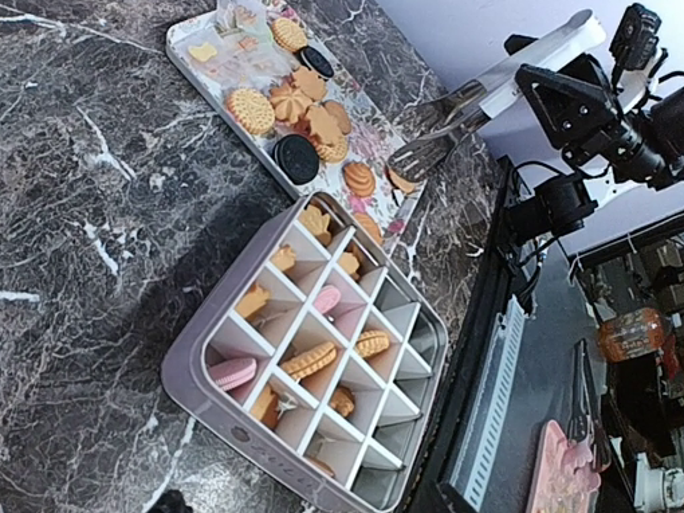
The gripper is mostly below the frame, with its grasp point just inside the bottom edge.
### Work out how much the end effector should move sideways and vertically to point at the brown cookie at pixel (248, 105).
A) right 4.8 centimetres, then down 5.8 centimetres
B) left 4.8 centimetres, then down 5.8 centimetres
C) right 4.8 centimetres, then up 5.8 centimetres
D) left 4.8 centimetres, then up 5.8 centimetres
D

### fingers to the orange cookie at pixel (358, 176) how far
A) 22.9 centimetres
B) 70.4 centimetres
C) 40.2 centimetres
C

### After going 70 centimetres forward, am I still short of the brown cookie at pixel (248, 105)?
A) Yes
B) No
B

